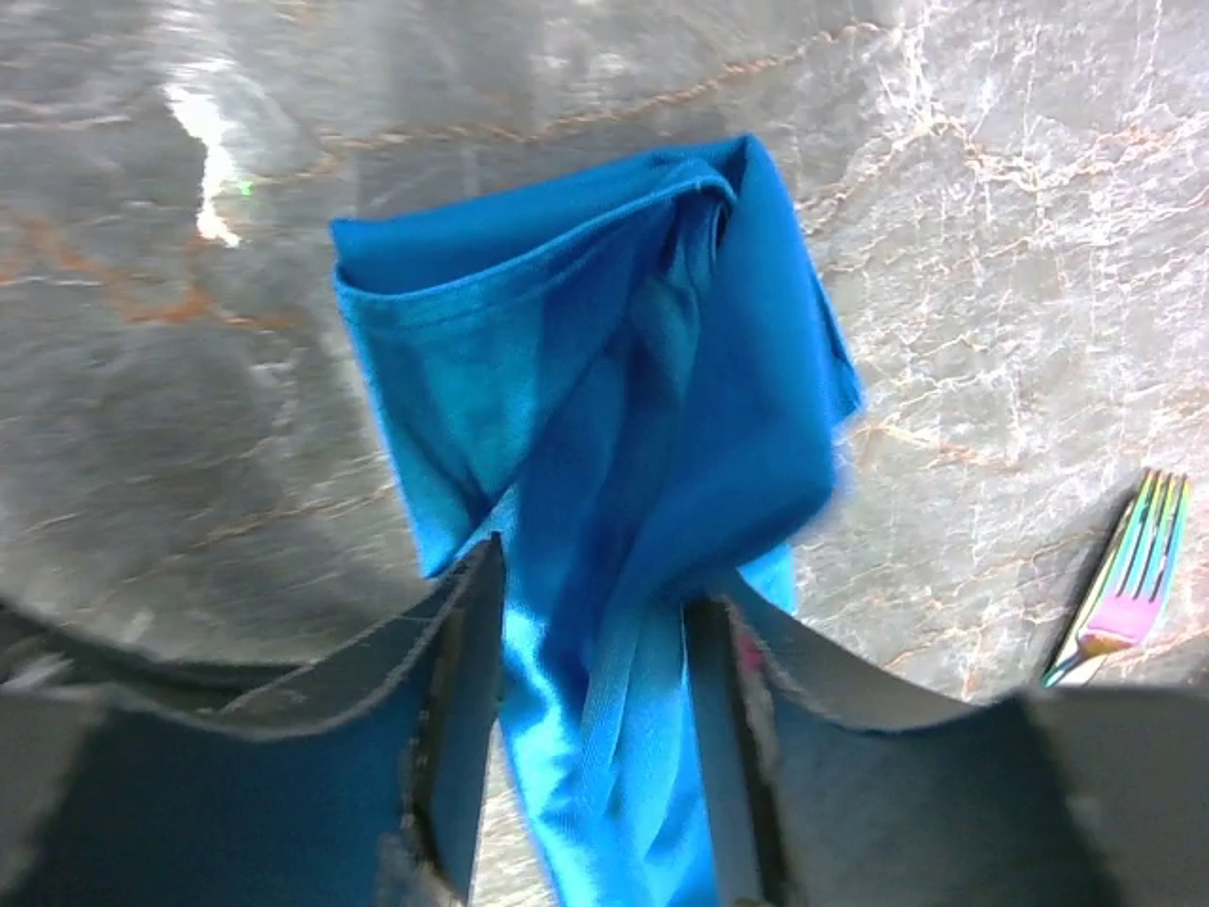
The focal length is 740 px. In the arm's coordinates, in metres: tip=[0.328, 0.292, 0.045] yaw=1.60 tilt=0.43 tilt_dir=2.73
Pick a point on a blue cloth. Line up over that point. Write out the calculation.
Blue cloth: pixel (611, 376)
Going straight down, the gripper lands at: (573, 502)
Offset right in the picture ≈ 0.010 m
Offset up in the picture ≈ 0.028 m
Picture right, in the arm's axes = (cos(yaw), sin(yaw)) = (cos(1.60), sin(1.60)) = (-0.029, 1.000)
Picture up, in the arm's axes = (-sin(yaw), cos(yaw)) = (-1.000, -0.029)
Move = offset right × picture right + offset up × picture up = 0.010 × (-0.029, 1.000) + 0.028 × (-1.000, -0.029) = (-0.028, 0.009) m
New position = tip + move = (0.328, 0.292) + (-0.028, 0.009) = (0.300, 0.301) m
Length of the move = √((-0.028)² + 0.009²) = 0.029 m
Lined up before moving (within 0.02 m)? 0.029 ≥ 0.02, so no
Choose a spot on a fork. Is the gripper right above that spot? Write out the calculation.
Fork: pixel (1119, 615)
Going straight down, the gripper lands at: (573, 502)
Offset right in the picture ≈ 0.169 m
Offset up in the picture ≈ -0.062 m
Picture right, in the arm's axes = (cos(yaw), sin(yaw)) = (cos(1.60), sin(1.60)) = (-0.029, 1.000)
Picture up, in the arm's axes = (-sin(yaw), cos(yaw)) = (-1.000, -0.029)
Move = offset right × picture right + offset up × picture up = 0.169 × (-0.029, 1.000) + (-0.062) × (-1.000, -0.029) = (0.057, 0.171) m
New position = tip + move = (0.328, 0.292) + (0.057, 0.171) = (0.385, 0.463) m
Length of the move = √(0.057² + 0.171²) = 0.180 m
Lined up (within 0.02 m)? 0.180 ≥ 0.02, so no
